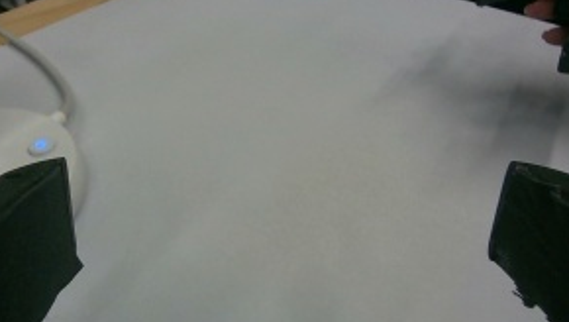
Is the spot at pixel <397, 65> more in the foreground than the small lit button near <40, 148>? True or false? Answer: False.
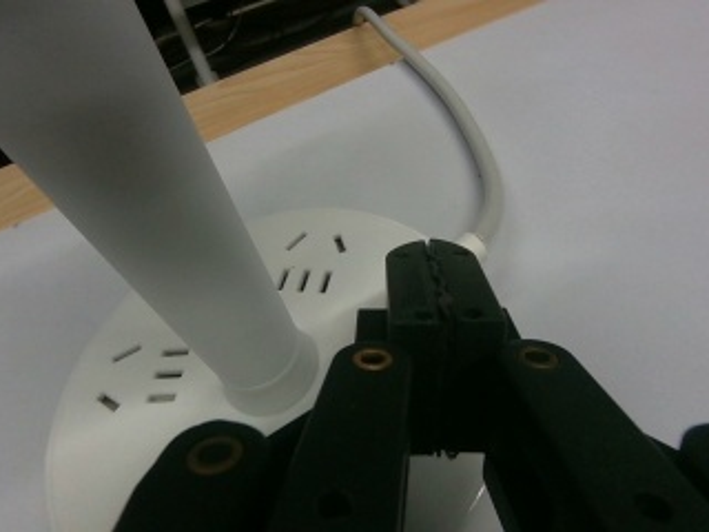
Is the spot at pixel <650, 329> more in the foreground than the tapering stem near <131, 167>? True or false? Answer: False.
